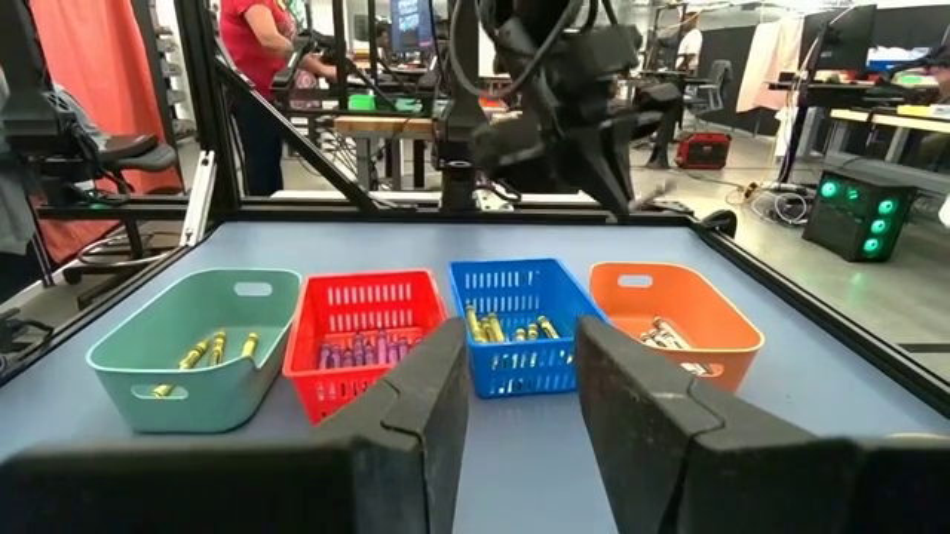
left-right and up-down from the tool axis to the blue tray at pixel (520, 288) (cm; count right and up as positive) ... (3, -13)
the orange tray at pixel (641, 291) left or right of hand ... right
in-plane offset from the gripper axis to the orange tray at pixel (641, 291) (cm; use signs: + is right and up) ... (15, -13)
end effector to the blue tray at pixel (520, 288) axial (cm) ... 35
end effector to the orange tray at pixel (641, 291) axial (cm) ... 34
